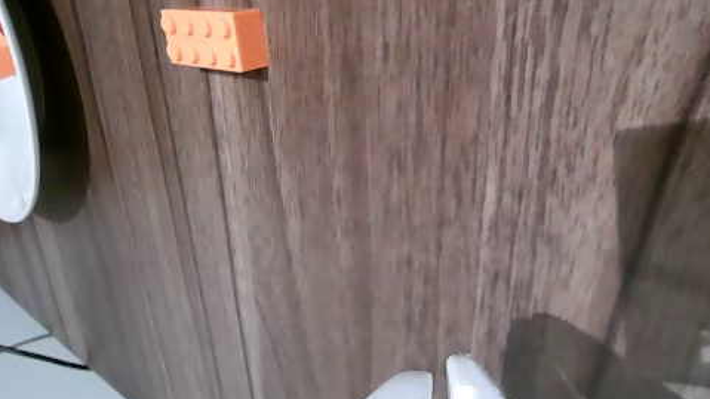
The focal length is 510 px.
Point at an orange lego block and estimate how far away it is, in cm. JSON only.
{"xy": [203, 39], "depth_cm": 15.5}
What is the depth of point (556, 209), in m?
0.117
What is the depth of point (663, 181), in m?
0.102
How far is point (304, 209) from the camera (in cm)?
17.2
